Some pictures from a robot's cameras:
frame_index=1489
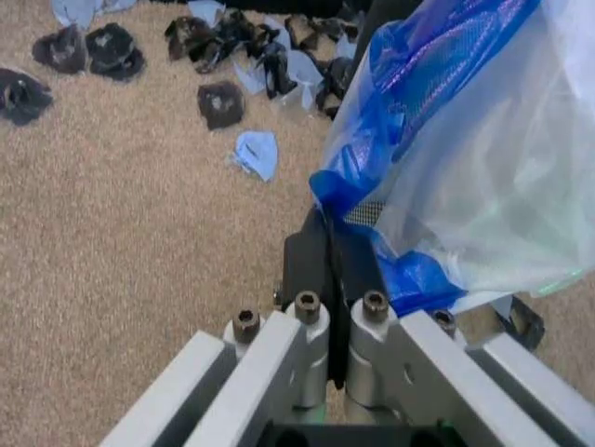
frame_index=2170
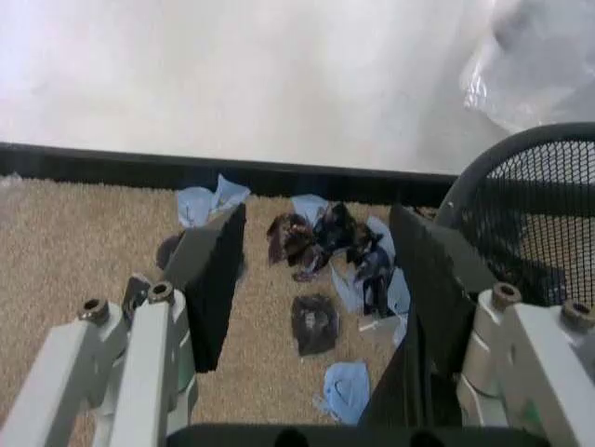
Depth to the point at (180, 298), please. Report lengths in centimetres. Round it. It's 8 cm away.
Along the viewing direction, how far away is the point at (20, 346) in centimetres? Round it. Looks like 35 cm.
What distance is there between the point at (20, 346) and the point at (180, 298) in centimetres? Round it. Straight line: 41 cm.
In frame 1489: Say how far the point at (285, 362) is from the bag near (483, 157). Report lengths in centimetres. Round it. I get 9 cm.
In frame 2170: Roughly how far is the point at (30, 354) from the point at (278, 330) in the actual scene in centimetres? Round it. ~29 cm
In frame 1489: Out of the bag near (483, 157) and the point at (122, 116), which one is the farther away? The point at (122, 116) is further away.
